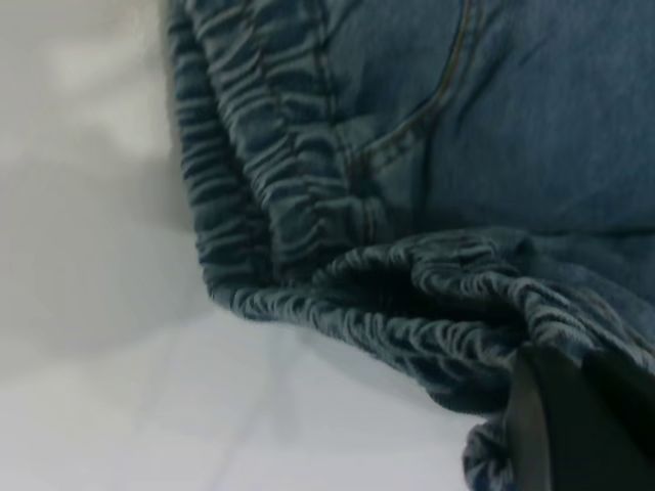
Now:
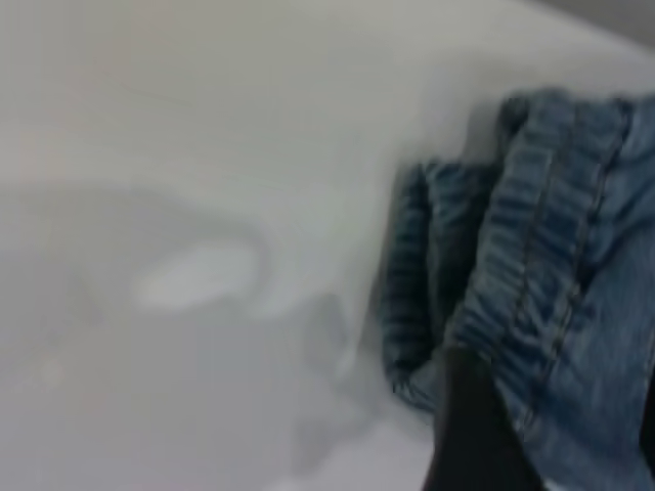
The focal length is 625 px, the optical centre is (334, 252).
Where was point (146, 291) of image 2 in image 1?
out of view
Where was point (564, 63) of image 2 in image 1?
out of view
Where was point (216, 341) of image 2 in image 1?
out of view
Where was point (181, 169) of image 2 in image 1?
out of view
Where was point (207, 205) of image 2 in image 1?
out of view
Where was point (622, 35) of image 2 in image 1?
out of view
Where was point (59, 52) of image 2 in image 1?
out of view
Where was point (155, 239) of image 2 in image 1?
out of view
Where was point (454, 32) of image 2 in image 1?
out of view
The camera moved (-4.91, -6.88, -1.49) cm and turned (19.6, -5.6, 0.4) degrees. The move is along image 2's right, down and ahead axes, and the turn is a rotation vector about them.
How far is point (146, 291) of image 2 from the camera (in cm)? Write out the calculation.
Same point in image 1: out of view, so can't triangulate
Depth by eye ≈ 20.5 cm
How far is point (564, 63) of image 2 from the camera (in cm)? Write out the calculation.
Same point in image 1: out of view, so can't triangulate
Depth by eye ≈ 29.6 cm
